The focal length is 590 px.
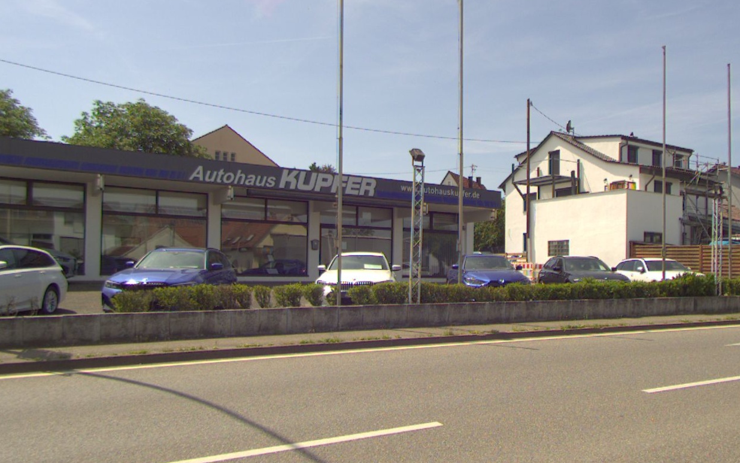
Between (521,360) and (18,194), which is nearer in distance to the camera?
(521,360)

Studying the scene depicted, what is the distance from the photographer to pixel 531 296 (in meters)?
13.3

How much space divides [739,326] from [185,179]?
16.3 meters

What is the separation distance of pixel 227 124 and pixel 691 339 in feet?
166

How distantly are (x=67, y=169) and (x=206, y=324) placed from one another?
1106 centimetres

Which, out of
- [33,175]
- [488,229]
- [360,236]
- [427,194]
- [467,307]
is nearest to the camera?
[467,307]

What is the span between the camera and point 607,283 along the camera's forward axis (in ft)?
47.8

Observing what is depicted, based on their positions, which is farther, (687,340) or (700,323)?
(700,323)

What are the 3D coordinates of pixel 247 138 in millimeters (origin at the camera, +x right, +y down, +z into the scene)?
(-11695, -8560, 57169)

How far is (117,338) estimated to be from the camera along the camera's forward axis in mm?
9146

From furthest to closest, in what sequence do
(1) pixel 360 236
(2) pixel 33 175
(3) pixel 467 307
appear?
(1) pixel 360 236 > (2) pixel 33 175 > (3) pixel 467 307

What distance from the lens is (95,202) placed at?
65.2ft

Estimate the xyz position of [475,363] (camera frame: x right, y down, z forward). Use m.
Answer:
(1.46, 1.74, 8.03)

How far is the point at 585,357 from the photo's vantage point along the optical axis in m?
8.63

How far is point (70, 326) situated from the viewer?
8851mm

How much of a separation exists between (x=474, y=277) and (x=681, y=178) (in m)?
32.1

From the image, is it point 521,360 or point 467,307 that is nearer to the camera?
point 521,360

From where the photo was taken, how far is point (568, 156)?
39.7 metres

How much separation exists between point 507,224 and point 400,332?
3592 centimetres

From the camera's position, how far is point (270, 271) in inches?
898

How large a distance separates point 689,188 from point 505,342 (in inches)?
1417

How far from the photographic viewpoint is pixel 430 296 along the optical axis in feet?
40.4

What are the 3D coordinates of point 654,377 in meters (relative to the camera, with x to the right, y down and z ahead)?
(3.52, 1.73, 7.14)
